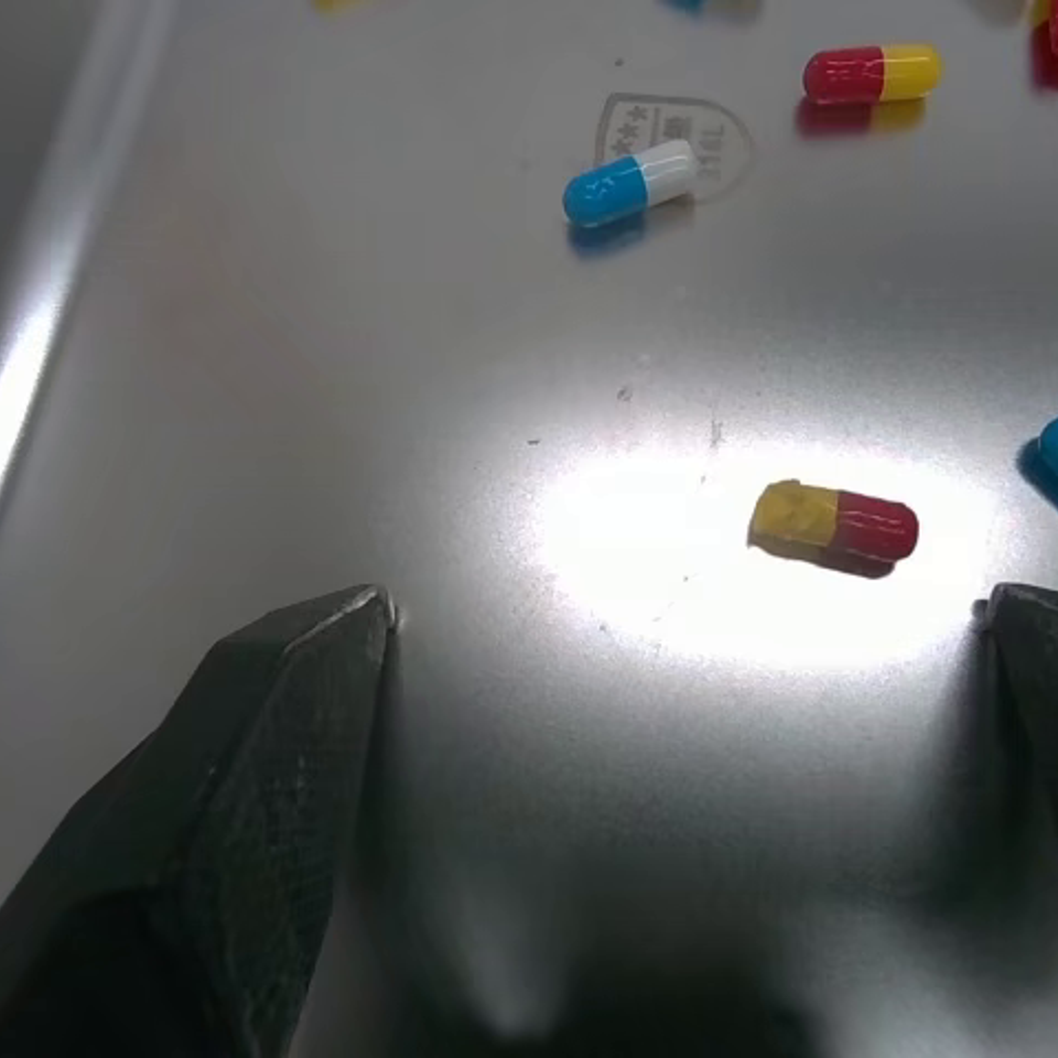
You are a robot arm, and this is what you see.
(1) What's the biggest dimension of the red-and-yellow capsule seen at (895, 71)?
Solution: Looks like 19 mm.
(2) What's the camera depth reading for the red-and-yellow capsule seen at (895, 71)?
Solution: Close to 123 mm.
